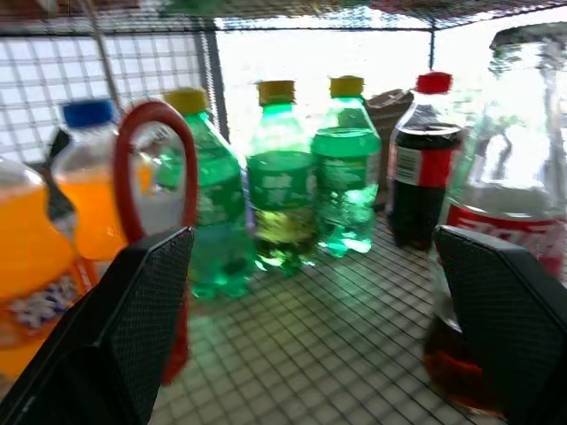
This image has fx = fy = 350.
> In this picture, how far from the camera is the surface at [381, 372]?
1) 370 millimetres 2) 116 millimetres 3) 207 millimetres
3)
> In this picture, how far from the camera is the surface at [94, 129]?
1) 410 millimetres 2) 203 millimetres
2)
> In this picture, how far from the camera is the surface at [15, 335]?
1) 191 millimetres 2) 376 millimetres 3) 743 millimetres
1)
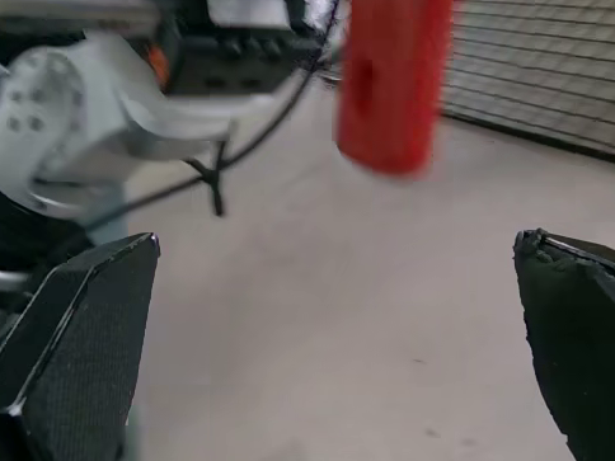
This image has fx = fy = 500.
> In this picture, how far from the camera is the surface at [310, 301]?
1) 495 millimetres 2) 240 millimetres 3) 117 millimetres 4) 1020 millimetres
2)
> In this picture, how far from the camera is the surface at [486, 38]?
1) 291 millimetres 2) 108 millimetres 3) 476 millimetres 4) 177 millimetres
1)
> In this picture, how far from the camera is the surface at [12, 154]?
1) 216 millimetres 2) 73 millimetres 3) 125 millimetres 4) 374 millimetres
1)
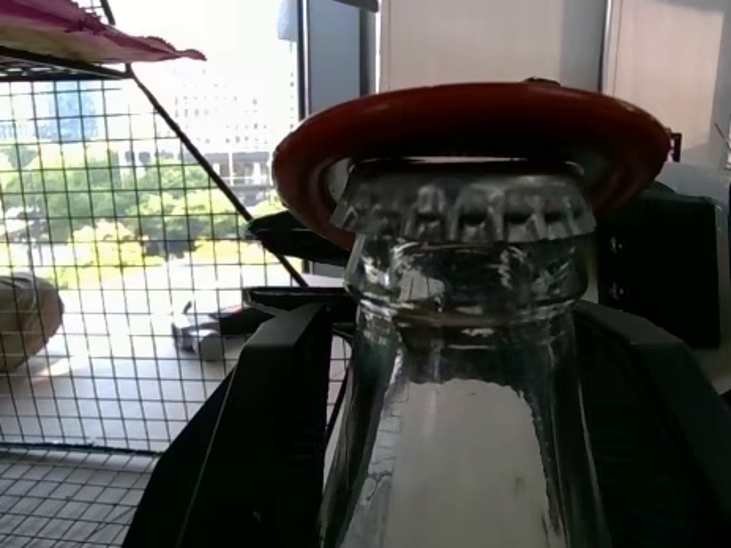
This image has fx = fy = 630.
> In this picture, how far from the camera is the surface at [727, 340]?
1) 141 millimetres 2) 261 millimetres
1)
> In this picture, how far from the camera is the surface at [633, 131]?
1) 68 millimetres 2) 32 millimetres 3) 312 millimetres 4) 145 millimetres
1)
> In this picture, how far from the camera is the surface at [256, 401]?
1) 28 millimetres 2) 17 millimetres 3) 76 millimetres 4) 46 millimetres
3)
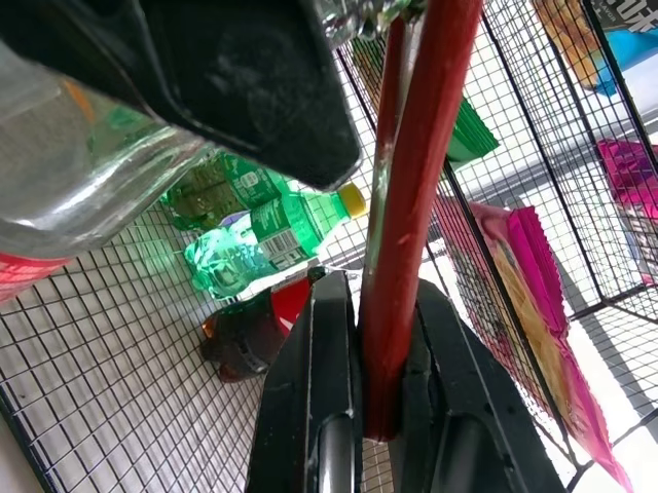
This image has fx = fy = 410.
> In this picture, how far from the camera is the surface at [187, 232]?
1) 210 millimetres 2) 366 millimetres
2)
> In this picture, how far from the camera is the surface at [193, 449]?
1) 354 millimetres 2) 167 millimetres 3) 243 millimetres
3)
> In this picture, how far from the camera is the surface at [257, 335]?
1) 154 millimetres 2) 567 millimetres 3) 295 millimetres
3)
